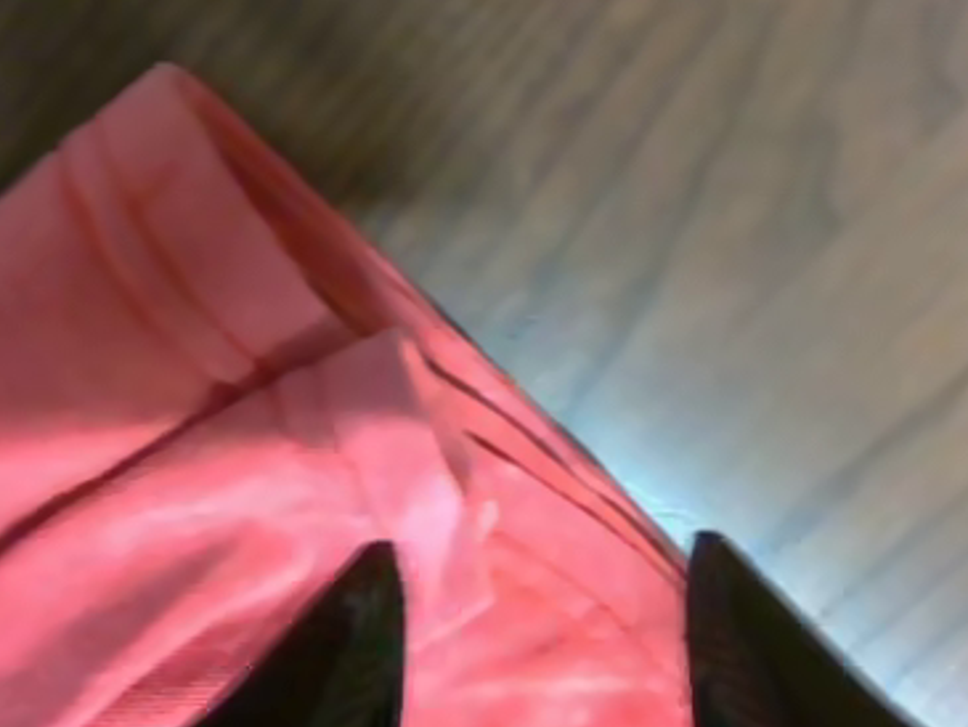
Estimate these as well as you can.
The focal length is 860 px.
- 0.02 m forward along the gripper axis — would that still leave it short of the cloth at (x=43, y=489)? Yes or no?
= yes
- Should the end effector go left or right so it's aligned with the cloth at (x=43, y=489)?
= left
